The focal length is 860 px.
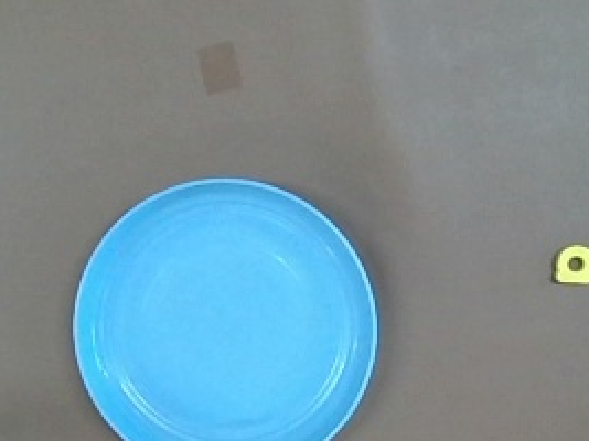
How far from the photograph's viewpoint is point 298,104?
1.889ft

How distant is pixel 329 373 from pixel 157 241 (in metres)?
0.145

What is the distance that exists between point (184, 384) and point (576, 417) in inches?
10.68

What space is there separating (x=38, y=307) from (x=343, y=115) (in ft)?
0.788

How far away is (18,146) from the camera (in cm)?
57.4

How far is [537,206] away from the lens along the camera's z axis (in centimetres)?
57.8

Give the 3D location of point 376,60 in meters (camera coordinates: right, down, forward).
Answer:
(0.053, -0.101, 0.576)

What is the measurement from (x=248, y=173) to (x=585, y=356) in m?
0.260

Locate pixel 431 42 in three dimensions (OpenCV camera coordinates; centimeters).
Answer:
(8.8, -11.2, 57.6)

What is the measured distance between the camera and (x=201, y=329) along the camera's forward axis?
57.2cm

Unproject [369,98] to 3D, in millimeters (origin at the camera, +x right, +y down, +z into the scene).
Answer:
(49, -78, 576)

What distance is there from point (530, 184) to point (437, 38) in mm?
112

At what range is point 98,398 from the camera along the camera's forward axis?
0.551 metres

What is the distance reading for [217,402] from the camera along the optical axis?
571 millimetres

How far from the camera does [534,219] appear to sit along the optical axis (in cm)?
57.8

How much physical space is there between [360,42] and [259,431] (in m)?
0.264

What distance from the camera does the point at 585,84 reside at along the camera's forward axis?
0.577 metres

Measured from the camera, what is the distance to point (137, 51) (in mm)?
574
